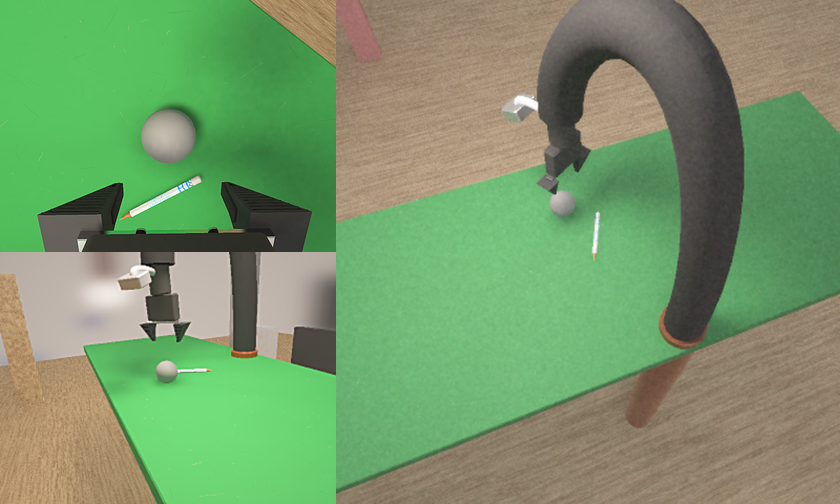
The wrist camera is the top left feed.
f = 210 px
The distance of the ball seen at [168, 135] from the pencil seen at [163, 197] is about 113 millimetres.
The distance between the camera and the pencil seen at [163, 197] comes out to 269 millimetres.
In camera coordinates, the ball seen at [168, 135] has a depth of 191 millimetres.
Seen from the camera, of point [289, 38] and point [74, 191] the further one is point [74, 191].
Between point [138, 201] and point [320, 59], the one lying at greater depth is point [138, 201].
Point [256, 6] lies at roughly 204 millimetres from the camera.
